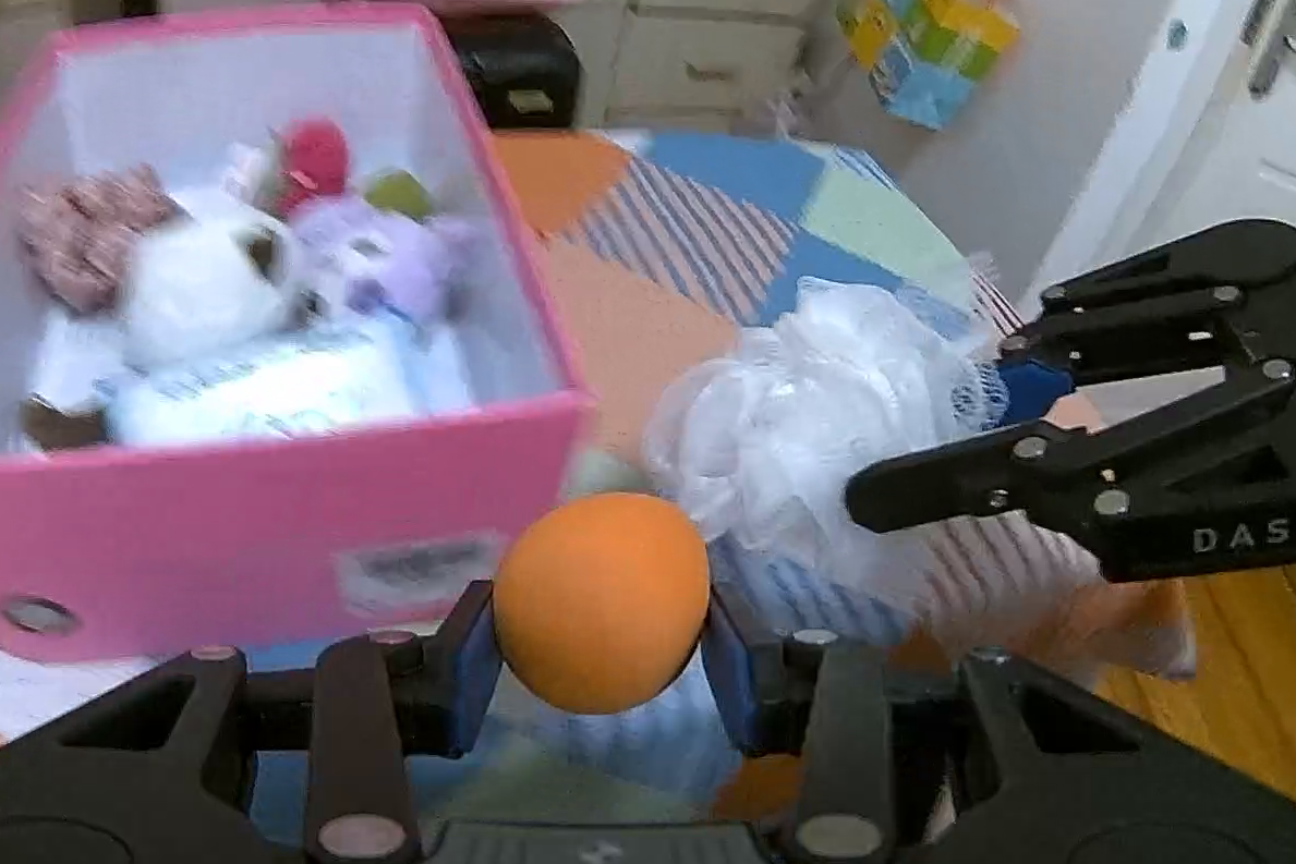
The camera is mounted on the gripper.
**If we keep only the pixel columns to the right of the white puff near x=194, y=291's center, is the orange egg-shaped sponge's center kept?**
yes

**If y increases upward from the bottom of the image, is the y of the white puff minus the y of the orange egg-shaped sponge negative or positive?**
positive

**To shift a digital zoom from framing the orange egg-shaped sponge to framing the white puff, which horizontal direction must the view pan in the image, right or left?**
left

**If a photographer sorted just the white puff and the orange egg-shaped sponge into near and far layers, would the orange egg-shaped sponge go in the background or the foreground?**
the foreground

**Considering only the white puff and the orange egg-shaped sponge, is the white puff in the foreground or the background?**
the background

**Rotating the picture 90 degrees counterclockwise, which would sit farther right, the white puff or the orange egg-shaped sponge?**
the orange egg-shaped sponge

